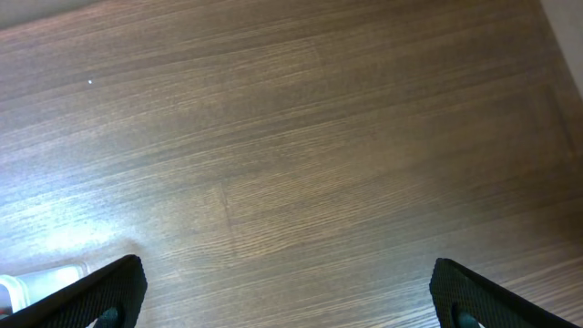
distance camera to the container near [36, 281] ... 35.9 cm.
the container near [36, 281] left-right relation to gripper ... Left.
Cam-frame TCP up/down to face the container near [36, 281] ... Down.
